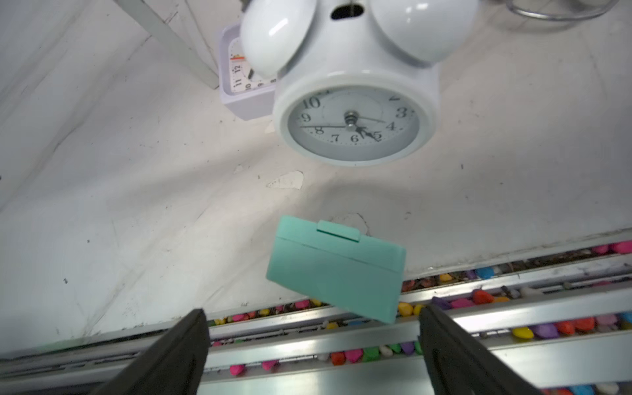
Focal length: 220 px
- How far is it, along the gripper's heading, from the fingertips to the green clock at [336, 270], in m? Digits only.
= 0.019
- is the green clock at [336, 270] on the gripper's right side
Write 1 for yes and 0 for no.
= 1
